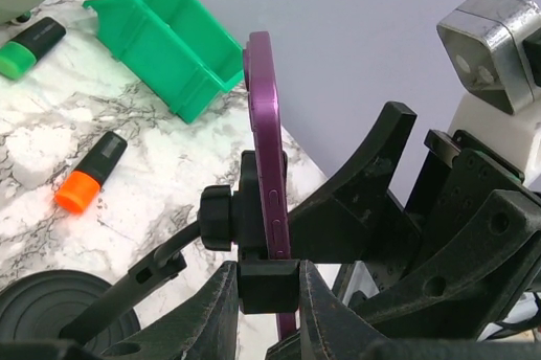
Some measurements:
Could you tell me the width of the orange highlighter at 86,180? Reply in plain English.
3 cm or so.
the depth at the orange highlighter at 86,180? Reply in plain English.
The camera is 36 cm from the orange highlighter at 86,180.
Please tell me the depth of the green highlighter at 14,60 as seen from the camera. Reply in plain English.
About 37 cm.
